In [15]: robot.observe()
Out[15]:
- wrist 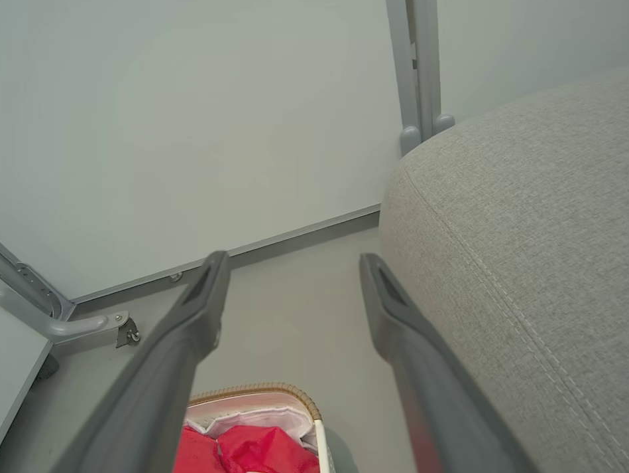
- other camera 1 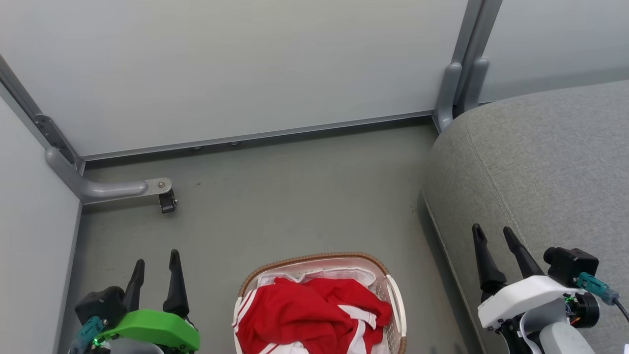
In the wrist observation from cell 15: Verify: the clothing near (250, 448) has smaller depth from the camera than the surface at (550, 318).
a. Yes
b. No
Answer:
b
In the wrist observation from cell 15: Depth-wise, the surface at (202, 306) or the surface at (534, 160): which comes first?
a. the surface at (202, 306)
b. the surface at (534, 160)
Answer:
a
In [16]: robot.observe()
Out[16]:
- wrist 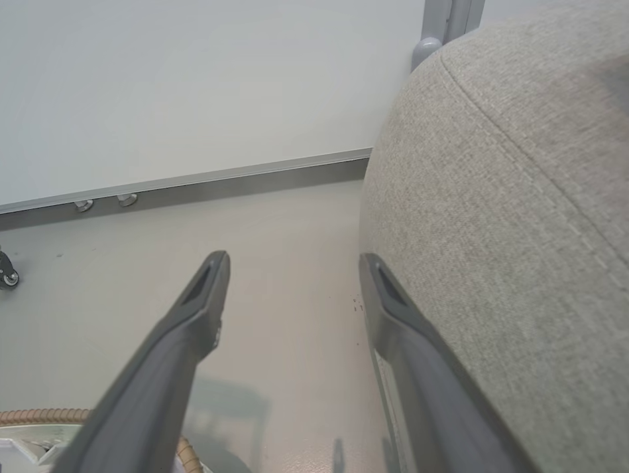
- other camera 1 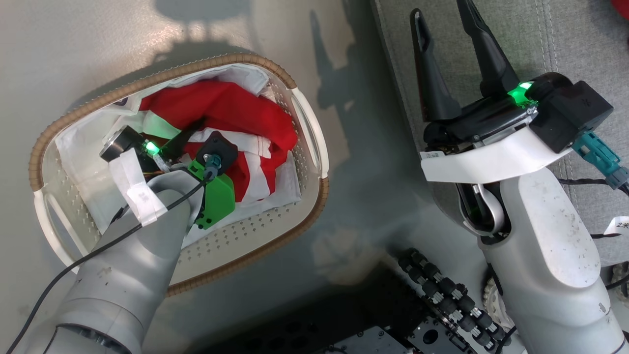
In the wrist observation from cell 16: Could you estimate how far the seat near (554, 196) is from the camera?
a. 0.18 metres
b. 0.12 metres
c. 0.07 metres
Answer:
b
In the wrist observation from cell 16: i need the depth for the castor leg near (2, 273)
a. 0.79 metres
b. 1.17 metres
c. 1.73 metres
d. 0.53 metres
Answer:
d
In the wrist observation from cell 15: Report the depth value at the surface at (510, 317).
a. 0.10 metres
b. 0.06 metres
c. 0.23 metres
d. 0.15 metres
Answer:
c
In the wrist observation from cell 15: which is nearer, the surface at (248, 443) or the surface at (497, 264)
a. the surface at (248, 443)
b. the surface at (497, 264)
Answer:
b
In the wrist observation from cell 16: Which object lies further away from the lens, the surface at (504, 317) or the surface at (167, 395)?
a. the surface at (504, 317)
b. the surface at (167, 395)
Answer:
a
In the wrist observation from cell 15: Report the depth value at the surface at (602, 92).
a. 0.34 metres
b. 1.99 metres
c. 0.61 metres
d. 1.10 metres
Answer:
a
